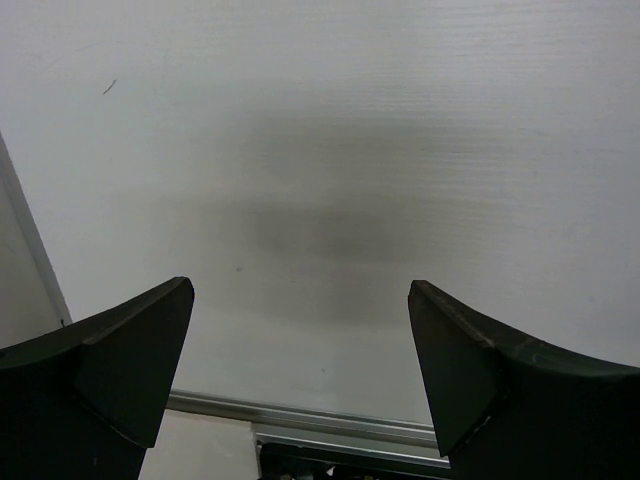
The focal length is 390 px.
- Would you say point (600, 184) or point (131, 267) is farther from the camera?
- Point (131, 267) sits farther back.
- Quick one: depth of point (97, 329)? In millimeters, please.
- Close to 93 millimeters.
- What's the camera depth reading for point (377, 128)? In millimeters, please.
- Looks like 213 millimeters.
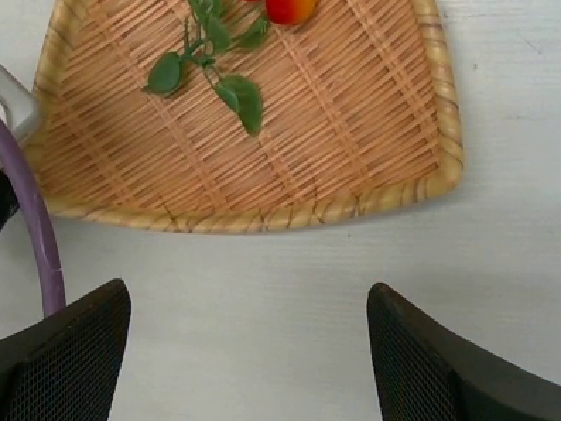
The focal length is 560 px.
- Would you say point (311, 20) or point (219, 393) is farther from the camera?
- Point (219, 393) sits farther back.
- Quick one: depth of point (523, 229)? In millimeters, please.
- Close to 282 millimeters.
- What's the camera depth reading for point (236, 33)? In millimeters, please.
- Looks like 290 millimeters.
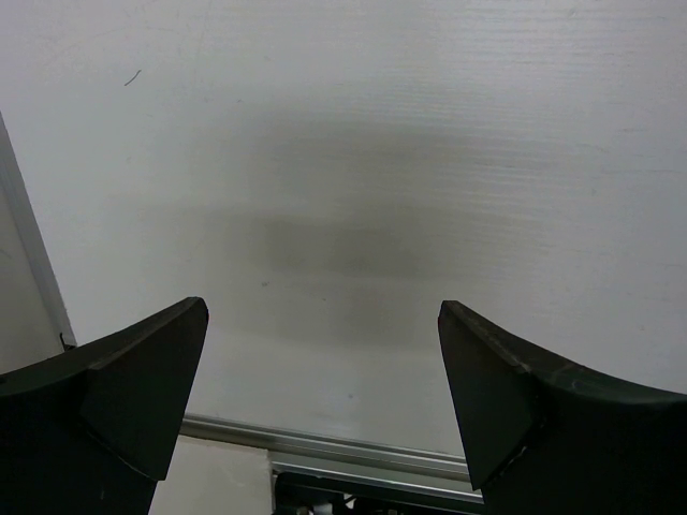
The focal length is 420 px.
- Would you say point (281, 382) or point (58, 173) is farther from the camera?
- Point (281, 382) sits farther back.
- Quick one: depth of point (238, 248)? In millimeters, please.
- Close to 260 millimeters.
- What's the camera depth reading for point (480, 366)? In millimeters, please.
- Looks like 107 millimeters.
